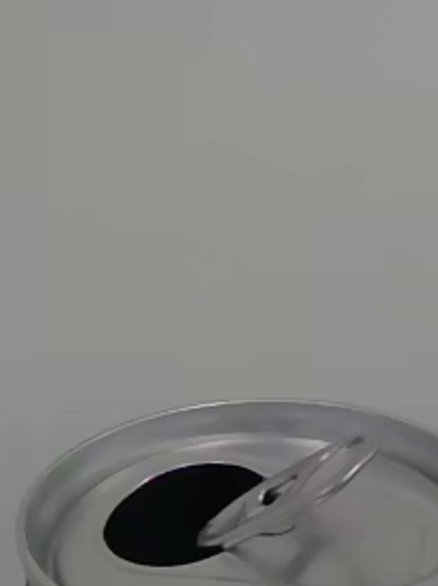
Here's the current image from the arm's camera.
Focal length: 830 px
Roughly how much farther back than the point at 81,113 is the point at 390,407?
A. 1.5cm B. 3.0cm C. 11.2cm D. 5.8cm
D. 5.8cm
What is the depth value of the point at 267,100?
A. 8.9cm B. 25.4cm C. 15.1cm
B. 25.4cm
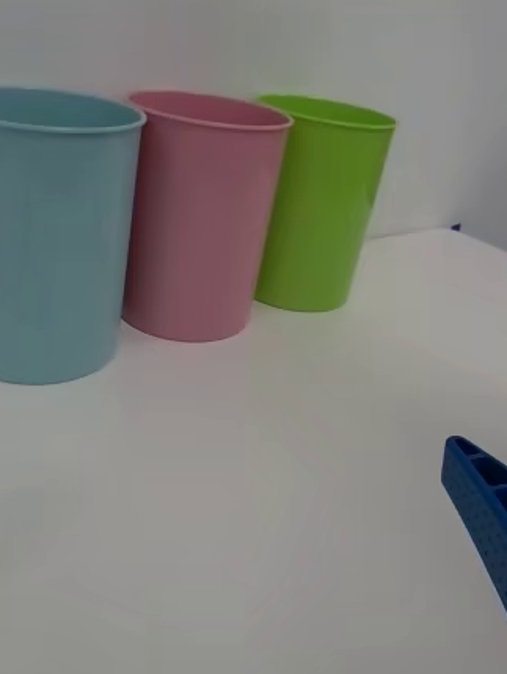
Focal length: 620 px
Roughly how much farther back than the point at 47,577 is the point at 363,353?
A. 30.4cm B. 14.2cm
A. 30.4cm
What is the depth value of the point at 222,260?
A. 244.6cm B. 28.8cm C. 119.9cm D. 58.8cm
D. 58.8cm
